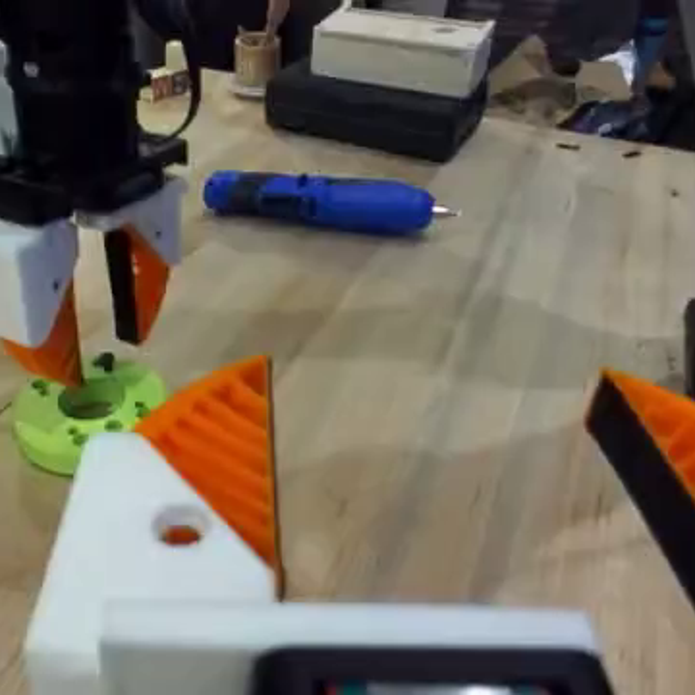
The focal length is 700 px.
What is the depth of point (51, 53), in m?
0.298
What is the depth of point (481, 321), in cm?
52.9
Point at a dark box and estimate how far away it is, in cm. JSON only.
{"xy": [381, 107], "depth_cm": 78.1}
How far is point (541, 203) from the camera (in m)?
0.705
